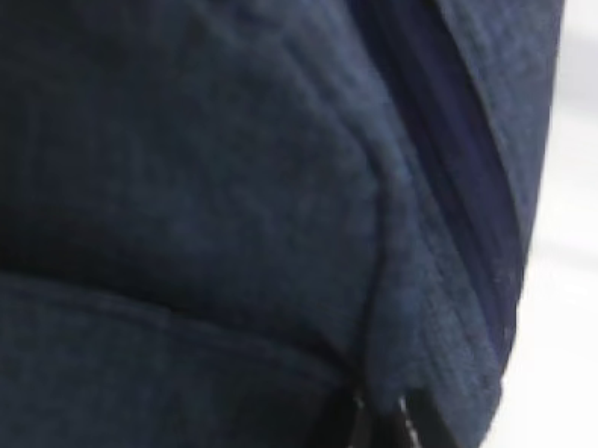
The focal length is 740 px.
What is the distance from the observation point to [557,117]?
0.323 meters

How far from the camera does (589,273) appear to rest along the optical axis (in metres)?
0.277

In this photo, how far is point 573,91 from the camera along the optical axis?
33.4cm

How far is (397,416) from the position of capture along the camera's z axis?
103 millimetres

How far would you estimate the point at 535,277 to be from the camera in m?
0.273

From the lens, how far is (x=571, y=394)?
24.7 centimetres

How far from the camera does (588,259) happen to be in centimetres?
28.1
